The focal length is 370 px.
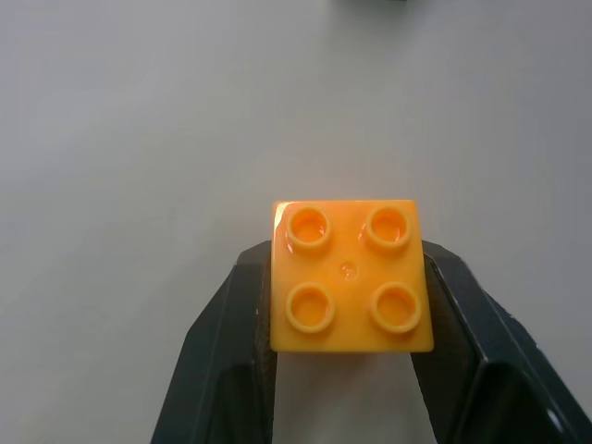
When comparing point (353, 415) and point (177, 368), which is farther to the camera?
point (353, 415)

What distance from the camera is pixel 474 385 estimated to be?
0.200 ft

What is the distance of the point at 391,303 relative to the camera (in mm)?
75

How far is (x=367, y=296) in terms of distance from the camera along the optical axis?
2.99 inches

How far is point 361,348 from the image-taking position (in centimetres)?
7.4

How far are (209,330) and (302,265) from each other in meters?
0.024

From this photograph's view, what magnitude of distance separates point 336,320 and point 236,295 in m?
0.021

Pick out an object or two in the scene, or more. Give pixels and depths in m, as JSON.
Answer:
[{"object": "cube", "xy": [349, 278], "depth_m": 0.077}]

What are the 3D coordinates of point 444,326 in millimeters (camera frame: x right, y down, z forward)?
(28, 20, 70)

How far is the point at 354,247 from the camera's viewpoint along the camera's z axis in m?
0.080

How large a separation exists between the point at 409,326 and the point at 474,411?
0.057 feet

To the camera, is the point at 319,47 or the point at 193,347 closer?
the point at 193,347

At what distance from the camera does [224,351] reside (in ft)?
0.201

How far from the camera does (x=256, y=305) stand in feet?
0.221

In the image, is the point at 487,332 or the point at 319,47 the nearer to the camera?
the point at 487,332

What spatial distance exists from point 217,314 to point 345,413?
44 millimetres

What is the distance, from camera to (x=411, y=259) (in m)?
0.079

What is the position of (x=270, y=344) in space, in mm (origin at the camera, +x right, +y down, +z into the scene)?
(-5, 25, 75)
